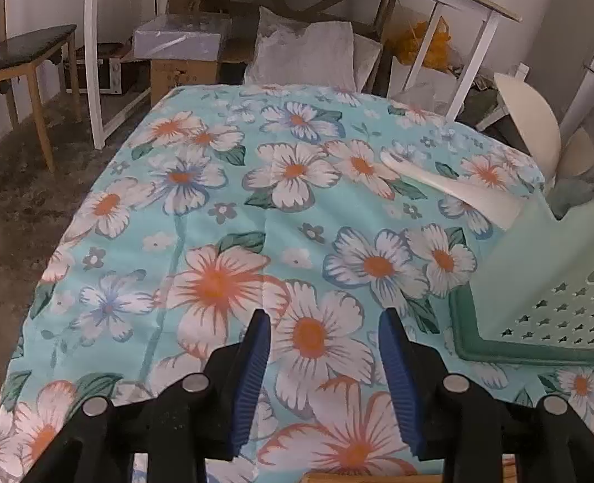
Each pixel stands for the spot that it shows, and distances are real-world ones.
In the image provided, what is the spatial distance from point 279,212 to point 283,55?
1.093m

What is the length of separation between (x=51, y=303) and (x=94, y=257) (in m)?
0.041

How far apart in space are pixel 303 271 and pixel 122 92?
1.550 metres

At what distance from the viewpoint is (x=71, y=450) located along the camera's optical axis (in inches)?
2.03

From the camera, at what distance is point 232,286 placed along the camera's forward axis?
0.566 ft

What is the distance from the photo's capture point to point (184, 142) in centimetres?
27.3

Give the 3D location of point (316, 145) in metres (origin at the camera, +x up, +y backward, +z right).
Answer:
(0.078, -0.272, 0.015)

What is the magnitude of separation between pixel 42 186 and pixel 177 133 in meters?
0.922

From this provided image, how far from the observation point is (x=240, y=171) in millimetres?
244

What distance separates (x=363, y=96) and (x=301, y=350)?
1.005 feet

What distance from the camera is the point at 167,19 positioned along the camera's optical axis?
95.8 centimetres

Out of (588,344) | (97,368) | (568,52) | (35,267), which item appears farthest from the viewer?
(568,52)

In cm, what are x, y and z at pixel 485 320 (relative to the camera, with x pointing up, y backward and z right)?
(-4.8, -17.6, 11.1)

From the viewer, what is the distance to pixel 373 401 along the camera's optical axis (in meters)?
0.139

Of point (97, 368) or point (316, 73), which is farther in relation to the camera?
point (316, 73)

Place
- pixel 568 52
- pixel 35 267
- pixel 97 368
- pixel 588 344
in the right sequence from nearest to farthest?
pixel 97 368, pixel 588 344, pixel 35 267, pixel 568 52

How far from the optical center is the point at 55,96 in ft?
4.096

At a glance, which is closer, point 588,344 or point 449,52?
point 588,344

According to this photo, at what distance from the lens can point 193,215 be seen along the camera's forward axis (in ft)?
0.686

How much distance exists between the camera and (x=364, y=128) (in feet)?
1.020

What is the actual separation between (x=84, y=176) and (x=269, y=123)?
926 mm

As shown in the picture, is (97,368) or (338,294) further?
(338,294)

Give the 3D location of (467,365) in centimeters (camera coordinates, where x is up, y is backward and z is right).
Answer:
(-7.7, -18.3, 10.4)
